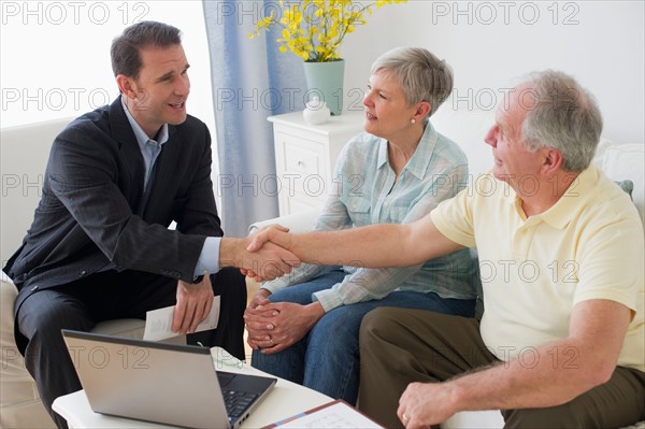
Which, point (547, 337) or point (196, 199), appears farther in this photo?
point (196, 199)

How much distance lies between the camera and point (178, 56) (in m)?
2.59

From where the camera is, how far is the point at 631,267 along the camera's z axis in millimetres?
1779

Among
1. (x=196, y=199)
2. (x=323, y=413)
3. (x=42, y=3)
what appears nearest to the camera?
(x=323, y=413)

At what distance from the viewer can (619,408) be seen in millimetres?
1816

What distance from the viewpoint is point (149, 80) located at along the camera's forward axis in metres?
2.54

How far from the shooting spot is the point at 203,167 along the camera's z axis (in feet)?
9.25

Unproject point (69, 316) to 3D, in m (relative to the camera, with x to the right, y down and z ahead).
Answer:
(-0.70, 0.28, 2.42)

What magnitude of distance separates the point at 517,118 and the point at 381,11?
1930 mm

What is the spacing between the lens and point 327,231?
254 cm

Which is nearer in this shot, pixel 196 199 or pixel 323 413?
pixel 323 413

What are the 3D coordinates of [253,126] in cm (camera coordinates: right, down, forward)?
(-32, -40, 397)

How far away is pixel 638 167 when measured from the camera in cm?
221

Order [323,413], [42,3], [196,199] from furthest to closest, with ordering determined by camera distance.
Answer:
[42,3], [196,199], [323,413]

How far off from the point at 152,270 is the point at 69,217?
1.22 ft

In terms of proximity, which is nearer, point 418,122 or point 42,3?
point 418,122

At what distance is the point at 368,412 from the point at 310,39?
186 cm

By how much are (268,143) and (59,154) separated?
5.32 feet

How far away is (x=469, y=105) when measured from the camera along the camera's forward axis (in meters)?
3.39

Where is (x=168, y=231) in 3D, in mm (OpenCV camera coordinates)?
(-426, 48, 2410)

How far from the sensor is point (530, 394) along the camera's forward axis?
5.64 feet

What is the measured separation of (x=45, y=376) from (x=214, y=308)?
1.65 ft

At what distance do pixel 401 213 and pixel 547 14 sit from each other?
107 cm
